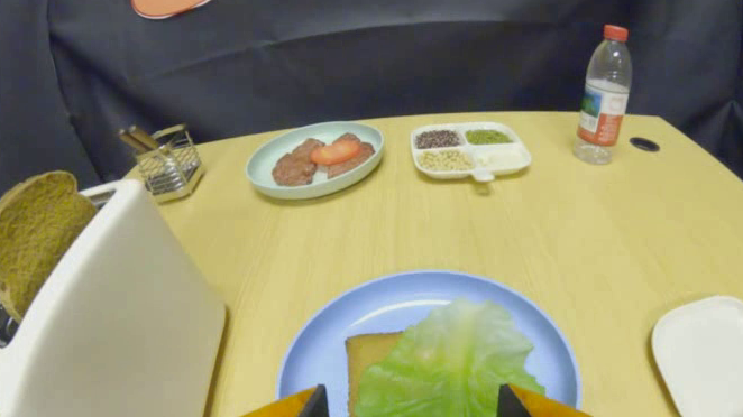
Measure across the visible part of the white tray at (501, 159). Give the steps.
Actual size: about 16.9 cm
Edges: (411, 151), (529, 151)
Size in pixels = 529 - 411 = 118 px
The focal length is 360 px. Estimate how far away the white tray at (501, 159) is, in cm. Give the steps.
Distance = focal length * actual size / size in pixels = 360 * 16.9 / 118 = 51.6 cm
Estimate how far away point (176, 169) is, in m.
0.435
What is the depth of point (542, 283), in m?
0.316
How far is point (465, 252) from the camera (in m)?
0.354
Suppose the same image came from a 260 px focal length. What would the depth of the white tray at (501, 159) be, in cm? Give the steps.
Distance = focal length * actual size / size in pixels = 260 * 16.9 / 118 = 37.2 cm
